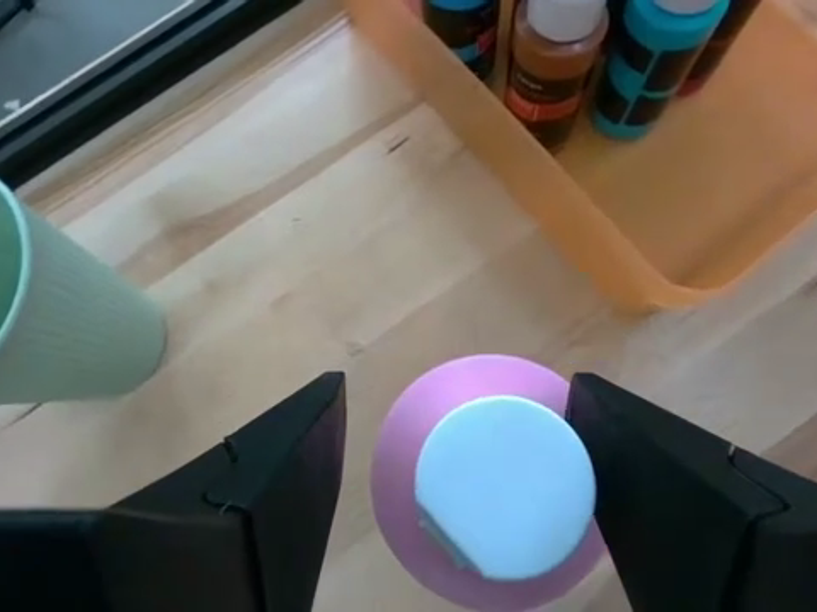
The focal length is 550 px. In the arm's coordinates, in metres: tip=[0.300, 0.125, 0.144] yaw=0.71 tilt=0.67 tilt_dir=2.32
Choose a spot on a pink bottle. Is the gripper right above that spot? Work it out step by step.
Pink bottle: pixel (491, 485)
Where the gripper would land: (456, 406)
Error right in the image ≈ 0.003 m
Error up in the image ≈ -0.016 m
Image right, in the arm's axes = (cos(yaw), sin(yaw)) = (cos(0.71), sin(0.71)) = (0.758, 0.652)
Image up, in the arm's axes = (-sin(yaw), cos(yaw)) = (-0.652, 0.758)
Move = error right * image right + error up * image up = 0.003 * (0.758, 0.652) + (-0.016) * (-0.652, 0.758) = (0.013, -0.010) m
New position = tip + move = (0.300, 0.125) + (0.013, -0.010) = (0.313, 0.115) m
Distance to move = sqrt(0.013^2 + (-0.010)^2) = 0.016 m
Lined up (within 0.02 m)? 0.016 < 0.02, so yes
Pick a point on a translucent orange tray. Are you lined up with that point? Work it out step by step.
Translucent orange tray: pixel (708, 204)
Where the gripper would land: (456, 406)
Error right in the image ≈ 0.123 m
Error up in the image ≈ 0.108 m
Image right, in the arm's axes = (cos(yaw), sin(yaw)) = (cos(0.71), sin(0.71)) = (0.758, 0.652)
Image up, in the arm's axes = (-sin(yaw), cos(yaw)) = (-0.652, 0.758)
Move = error right * image right + error up * image up = 0.123 * (0.758, 0.652) + 0.108 * (-0.652, 0.758) = (0.023, 0.162) m
New position = tip + move = (0.300, 0.125) + (0.023, 0.162) = (0.323, 0.287) m
Distance to move = sqrt(0.023^2 + 0.162^2) = 0.164 m
Lined up (within 0.02 m)? 0.164 >= 0.02, so no
